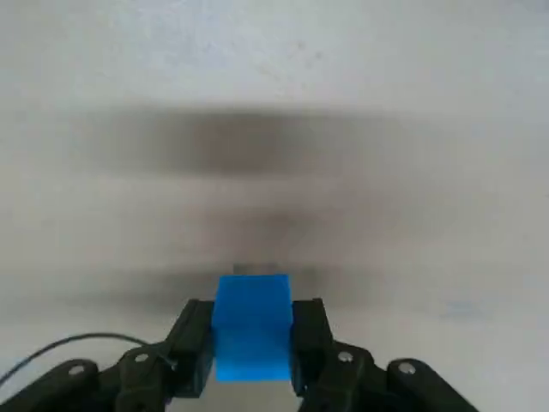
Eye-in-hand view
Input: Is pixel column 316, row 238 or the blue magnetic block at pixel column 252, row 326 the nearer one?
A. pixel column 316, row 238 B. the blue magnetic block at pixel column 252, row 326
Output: B.
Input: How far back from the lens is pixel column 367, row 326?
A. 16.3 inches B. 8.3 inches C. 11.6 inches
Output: B.
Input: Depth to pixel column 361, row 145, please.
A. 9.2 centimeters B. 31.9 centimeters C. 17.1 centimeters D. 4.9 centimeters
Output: C.
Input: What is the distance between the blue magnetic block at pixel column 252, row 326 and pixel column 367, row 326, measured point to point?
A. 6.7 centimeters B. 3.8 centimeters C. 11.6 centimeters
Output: C.
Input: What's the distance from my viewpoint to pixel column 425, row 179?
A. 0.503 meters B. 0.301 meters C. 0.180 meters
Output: C.
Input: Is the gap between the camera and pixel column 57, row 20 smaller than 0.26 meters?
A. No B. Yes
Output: B.
